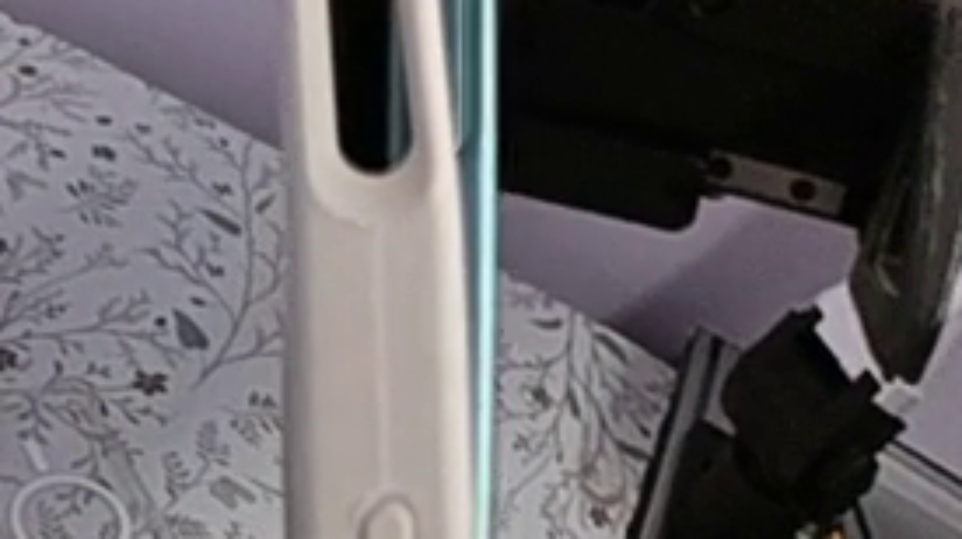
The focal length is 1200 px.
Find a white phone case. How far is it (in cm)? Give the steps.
Position in the image: (379, 243)
Edges: (287, 410), (469, 404)
Size in pixels = sqrt((469 - 287)^2 + (410 - 404)^2) = 182 px
Real size: about 1.1 cm
Depth = focal length * real size / size in pixels = 1200 * 1.1 / 182 = 7.3 cm
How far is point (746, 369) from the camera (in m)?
0.579
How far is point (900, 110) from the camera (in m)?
0.234
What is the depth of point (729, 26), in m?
0.226
